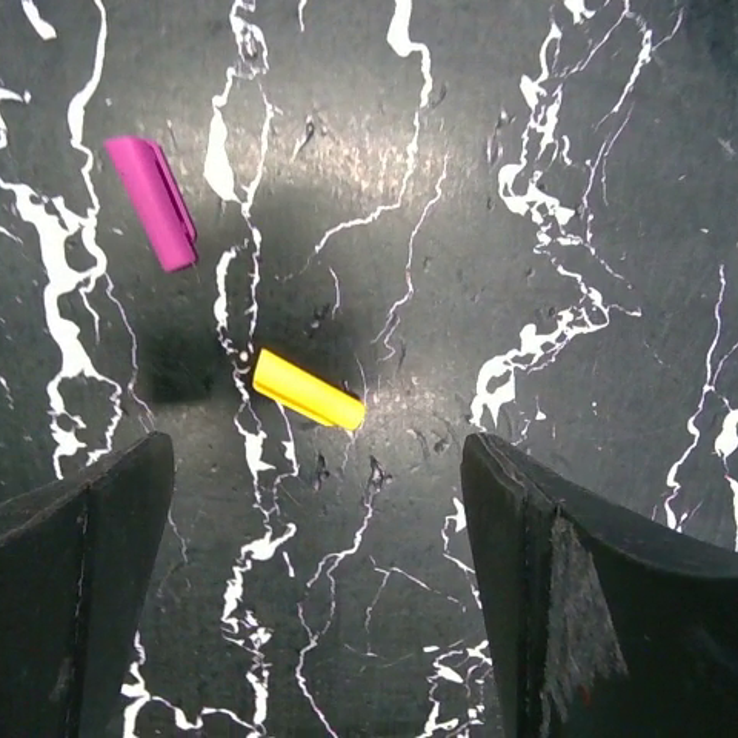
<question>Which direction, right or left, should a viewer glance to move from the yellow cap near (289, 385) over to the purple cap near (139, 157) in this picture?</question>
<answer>left</answer>
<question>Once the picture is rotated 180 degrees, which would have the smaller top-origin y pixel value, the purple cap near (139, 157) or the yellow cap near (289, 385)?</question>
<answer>the yellow cap</answer>
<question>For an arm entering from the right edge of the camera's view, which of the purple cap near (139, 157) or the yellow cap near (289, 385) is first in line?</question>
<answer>the yellow cap</answer>
